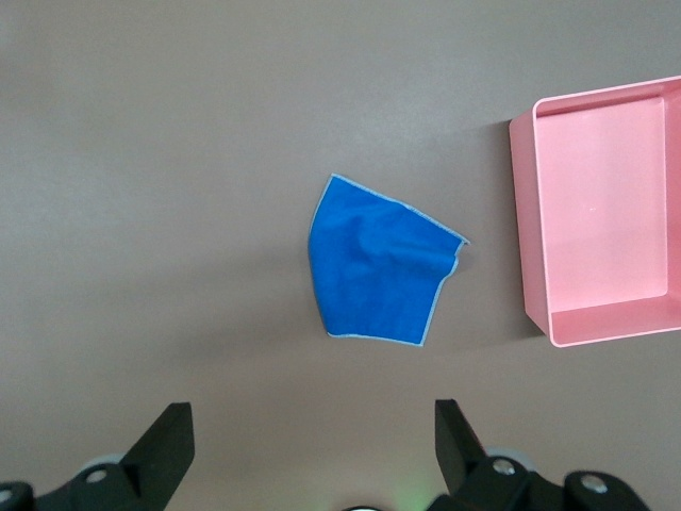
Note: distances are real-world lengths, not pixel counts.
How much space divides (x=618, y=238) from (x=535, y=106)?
0.27 meters

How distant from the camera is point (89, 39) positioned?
57.5 cm

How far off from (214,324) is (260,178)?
9.48 inches

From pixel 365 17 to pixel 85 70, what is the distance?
40.5 cm

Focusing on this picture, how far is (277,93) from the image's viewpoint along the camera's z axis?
587 mm

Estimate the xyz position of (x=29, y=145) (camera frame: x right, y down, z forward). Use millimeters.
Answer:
(-464, -165, 603)

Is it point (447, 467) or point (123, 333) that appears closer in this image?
point (447, 467)

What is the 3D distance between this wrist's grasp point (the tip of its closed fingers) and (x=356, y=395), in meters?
0.54

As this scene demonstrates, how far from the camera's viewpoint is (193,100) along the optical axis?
590 mm

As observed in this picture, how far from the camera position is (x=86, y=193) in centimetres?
61.5

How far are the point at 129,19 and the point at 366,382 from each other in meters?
0.64

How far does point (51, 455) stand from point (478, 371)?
732 mm

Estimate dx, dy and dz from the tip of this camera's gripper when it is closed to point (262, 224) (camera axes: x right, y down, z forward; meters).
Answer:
(-0.111, -0.110, 0.458)

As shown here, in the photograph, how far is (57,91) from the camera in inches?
23.18

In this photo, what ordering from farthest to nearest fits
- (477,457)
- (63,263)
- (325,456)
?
1. (325,456)
2. (63,263)
3. (477,457)

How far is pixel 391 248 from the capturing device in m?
0.61

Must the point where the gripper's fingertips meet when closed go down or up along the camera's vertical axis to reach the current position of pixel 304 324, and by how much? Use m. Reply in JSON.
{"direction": "down", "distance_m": 0.046}

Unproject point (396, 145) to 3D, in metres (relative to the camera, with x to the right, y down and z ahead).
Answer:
(0.078, -0.163, 0.600)

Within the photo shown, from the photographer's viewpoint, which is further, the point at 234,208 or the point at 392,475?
the point at 392,475

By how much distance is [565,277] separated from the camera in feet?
2.06

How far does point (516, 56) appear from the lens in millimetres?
575

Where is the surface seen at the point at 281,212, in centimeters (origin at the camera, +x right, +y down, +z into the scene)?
(-9.2, -6.7, 61.9)

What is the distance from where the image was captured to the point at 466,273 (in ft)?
2.08

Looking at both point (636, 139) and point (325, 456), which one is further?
point (325, 456)

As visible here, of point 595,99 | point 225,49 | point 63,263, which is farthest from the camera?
point 63,263

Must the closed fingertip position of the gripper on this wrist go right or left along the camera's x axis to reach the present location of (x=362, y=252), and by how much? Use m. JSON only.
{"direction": "right", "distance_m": 0.040}

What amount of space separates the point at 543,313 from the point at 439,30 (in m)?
0.42
